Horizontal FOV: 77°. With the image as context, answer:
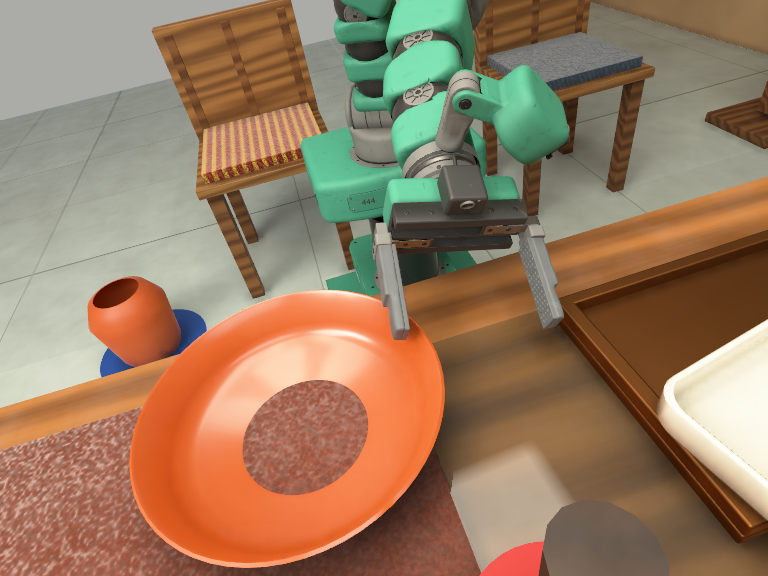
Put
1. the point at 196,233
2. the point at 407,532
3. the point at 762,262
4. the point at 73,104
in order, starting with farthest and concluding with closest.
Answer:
1. the point at 73,104
2. the point at 196,233
3. the point at 762,262
4. the point at 407,532

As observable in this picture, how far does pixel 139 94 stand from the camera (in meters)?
3.879

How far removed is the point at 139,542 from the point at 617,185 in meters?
1.952

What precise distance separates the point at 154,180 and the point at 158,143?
53.4 centimetres

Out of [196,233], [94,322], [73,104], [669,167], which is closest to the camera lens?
[94,322]

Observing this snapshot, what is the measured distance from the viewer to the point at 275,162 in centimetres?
146.6

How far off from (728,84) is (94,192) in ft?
10.936

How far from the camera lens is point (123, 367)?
1.588 m

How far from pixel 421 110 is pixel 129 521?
39.7 centimetres

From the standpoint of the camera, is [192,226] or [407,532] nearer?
[407,532]

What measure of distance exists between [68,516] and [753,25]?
139.51 inches

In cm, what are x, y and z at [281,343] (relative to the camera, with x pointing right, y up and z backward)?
(-9.1, -4.9, -42.7)

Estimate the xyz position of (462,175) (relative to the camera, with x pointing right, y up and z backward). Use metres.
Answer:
(0.062, 0.088, -0.380)

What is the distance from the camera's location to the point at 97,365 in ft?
5.297

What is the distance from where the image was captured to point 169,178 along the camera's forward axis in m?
2.614

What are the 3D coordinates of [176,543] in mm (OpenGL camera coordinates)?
(-117, -145, -273)

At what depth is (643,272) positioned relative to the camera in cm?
41.8

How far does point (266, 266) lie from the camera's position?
187.9cm

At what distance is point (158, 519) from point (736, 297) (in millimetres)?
458

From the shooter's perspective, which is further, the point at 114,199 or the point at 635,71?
the point at 114,199

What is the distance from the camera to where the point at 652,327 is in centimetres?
38.9

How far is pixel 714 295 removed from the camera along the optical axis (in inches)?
15.87

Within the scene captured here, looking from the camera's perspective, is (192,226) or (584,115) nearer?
(192,226)
